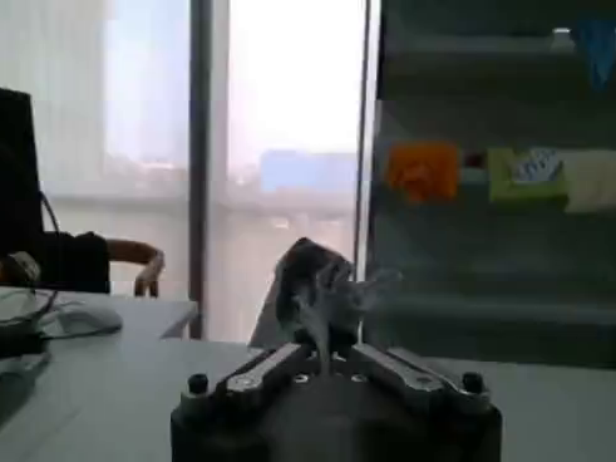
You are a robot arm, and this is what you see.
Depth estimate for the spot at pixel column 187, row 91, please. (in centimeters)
Approximately 175.4 cm.
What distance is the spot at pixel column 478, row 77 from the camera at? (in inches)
51.2 in.
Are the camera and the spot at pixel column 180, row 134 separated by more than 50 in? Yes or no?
Yes
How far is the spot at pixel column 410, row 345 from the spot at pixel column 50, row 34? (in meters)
approx 1.987 m
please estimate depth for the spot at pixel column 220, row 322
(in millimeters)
It's roughly 1840 mm from the lens.
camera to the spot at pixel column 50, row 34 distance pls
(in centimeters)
About 177.6 cm from the camera.
